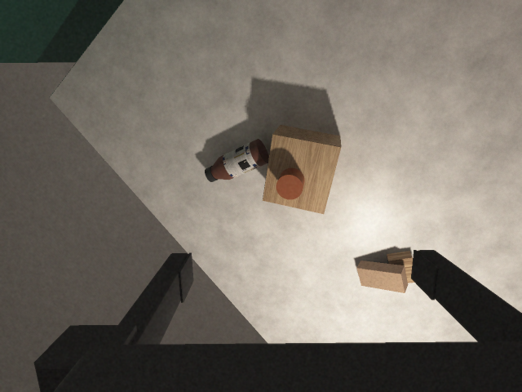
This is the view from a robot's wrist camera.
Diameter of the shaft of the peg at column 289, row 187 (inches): 1.7
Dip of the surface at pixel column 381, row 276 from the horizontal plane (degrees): 24
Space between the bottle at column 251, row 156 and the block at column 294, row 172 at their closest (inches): 0.3
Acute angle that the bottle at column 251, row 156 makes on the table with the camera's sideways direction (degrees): 27
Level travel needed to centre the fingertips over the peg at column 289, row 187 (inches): 4.1
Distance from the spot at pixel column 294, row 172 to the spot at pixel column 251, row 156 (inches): 3.8
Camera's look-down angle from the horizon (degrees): 63
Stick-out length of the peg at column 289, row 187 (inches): 1.3
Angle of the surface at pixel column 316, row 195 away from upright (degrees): 90
